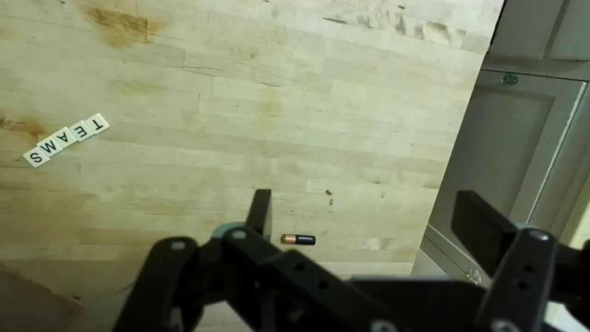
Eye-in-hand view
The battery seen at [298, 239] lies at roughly 0.496 m from the camera.
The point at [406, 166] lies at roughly 0.516 m from the camera.
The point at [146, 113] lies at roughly 0.395 m from the camera.
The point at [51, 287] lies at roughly 0.437 m from the camera.
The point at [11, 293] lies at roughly 0.423 m from the camera.
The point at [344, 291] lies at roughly 0.081 m from the camera.
